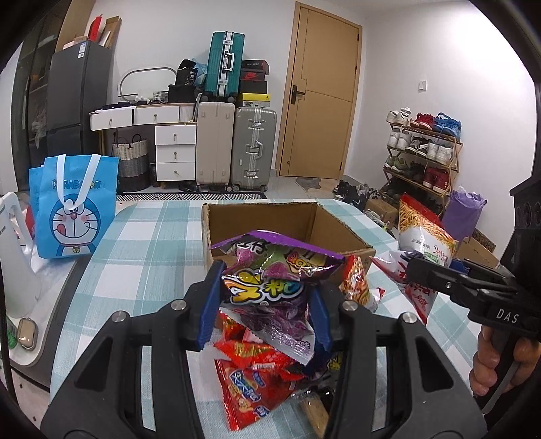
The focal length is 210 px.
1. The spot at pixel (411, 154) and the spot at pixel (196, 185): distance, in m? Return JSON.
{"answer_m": 2.205}
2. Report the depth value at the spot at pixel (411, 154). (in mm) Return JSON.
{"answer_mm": 1636}
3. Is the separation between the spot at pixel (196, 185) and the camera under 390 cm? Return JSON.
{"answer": true}
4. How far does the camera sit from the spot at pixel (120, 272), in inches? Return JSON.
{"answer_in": 13.0}
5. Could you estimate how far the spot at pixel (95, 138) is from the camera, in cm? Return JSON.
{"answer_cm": 145.3}
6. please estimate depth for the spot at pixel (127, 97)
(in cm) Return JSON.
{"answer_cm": 165.3}
